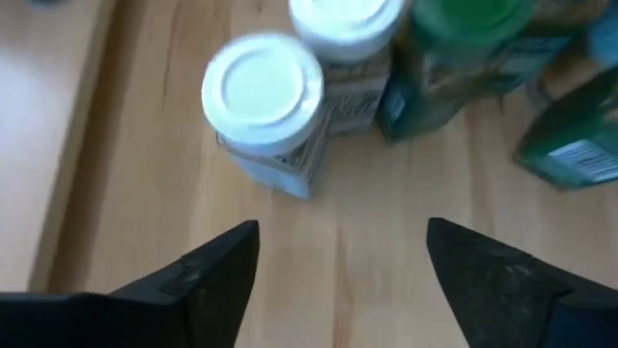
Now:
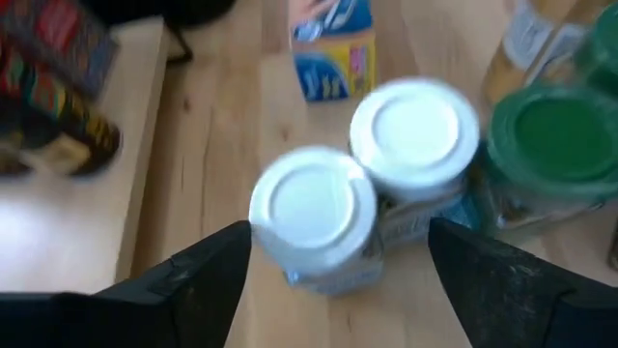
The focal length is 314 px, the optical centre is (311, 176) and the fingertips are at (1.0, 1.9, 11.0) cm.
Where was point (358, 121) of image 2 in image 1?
out of view
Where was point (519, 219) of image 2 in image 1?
[441, 81]
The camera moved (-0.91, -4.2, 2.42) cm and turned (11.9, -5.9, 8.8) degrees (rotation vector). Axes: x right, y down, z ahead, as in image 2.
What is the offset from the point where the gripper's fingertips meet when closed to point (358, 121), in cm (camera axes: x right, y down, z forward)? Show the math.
Same point in image 1: out of view, so can't triangulate
Depth by eye ≈ 12.1 cm
Right of the camera = (x − centre x) × depth / focal length = (358 − 311) × 12.1 / 314 = 1.8 cm
Down from the camera = (y − centre y) × depth / focal length = (121 − 176) × 12.1 / 314 = -2.1 cm
From the fingertips = (right, down, depth) − fingertips = (1.8, -2.1, 12.1) − (1.0, 1.9, 11.0) = (0.8, -4.0, 1.1) cm
If I closed now, would that point be between the fingertips? no
